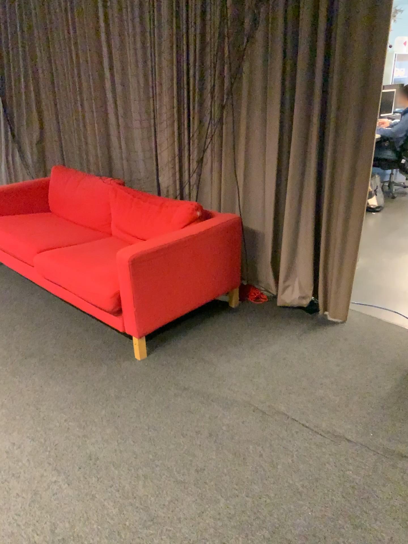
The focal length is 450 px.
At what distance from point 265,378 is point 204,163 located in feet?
5.01

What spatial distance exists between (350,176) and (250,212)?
705mm

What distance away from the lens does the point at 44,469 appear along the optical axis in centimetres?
183

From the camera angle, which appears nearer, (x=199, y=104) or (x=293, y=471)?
(x=293, y=471)

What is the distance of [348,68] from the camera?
238 cm

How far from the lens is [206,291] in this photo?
2779 mm

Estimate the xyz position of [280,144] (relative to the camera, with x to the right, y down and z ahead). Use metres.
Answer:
(0.47, -0.74, 2.75)

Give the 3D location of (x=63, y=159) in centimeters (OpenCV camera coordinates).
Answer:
(-137, -105, 446)

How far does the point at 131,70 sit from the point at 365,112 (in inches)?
74.3

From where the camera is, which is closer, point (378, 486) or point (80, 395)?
point (378, 486)

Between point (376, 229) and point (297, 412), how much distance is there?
2.93m

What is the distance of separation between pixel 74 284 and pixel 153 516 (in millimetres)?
1395

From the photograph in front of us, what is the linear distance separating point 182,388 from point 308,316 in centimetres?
106

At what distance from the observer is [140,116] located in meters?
3.55

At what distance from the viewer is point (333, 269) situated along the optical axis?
2.75 m

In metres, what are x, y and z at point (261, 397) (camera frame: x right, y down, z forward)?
(0.28, 0.64, 2.21)

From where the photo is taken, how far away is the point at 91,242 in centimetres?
316

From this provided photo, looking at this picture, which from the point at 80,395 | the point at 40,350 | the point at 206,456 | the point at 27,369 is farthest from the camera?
the point at 40,350

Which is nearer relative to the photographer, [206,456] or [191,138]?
[206,456]

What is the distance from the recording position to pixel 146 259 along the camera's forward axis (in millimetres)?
2389

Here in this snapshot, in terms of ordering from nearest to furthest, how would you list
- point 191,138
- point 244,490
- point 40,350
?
point 244,490, point 40,350, point 191,138

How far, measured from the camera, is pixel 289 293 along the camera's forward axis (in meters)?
3.00

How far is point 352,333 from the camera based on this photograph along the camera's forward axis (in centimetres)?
273
